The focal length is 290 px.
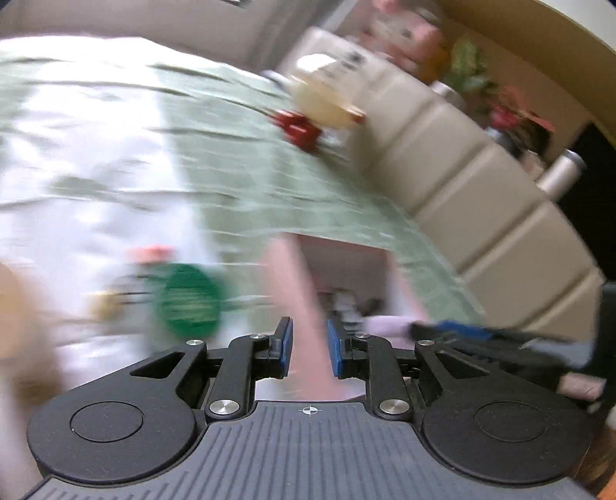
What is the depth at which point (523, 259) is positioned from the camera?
0.49 meters

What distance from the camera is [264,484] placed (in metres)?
0.04

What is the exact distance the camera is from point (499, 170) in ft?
1.72

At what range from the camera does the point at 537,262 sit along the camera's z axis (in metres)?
0.46

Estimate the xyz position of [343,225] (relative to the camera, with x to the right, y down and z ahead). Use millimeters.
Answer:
(65, -54, 533)

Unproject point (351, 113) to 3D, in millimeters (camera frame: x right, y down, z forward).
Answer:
(104, -340, 632)

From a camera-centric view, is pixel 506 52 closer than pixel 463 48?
No

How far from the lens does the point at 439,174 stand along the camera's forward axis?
0.63 m

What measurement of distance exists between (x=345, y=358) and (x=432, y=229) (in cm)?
62.7

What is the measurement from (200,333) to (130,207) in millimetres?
210

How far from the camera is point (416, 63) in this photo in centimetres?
97.3

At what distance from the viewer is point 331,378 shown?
0.786ft

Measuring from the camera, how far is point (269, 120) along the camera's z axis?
703 mm

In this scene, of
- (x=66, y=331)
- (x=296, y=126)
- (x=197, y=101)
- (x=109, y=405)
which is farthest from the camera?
(x=296, y=126)

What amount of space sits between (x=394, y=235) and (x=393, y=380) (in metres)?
0.59

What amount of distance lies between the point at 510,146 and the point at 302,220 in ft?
2.19

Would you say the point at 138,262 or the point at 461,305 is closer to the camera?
the point at 138,262

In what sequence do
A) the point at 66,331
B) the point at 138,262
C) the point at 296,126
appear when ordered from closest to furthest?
the point at 66,331, the point at 138,262, the point at 296,126

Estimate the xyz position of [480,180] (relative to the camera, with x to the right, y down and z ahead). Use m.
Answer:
(0.391, -0.169, 0.557)

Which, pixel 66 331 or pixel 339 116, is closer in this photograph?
pixel 66 331

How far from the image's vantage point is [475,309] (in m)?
0.56

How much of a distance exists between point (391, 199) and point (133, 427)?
75.0 centimetres

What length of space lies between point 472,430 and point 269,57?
6.707 feet
